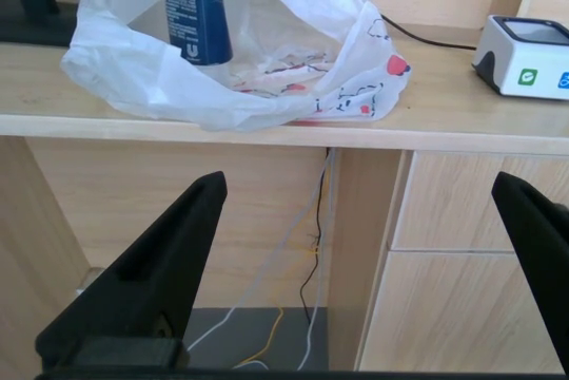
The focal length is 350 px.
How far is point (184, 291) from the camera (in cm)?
9.6
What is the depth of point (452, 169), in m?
0.336
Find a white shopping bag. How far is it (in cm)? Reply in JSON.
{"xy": [263, 86], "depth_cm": 35.9}
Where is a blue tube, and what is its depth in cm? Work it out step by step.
Location: (198, 25)
Opposite edges: (169, 32), (228, 32)
Size in pixels = 228 - 169 = 59 px
Physical size ~ 5.5 cm
Distance from the camera = focal length * physical size / size in pixels = 350 * 5.5 / 59 = 32.6 cm
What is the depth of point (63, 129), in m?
0.291
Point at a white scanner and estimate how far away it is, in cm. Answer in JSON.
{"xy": [532, 58], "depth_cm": 36.9}
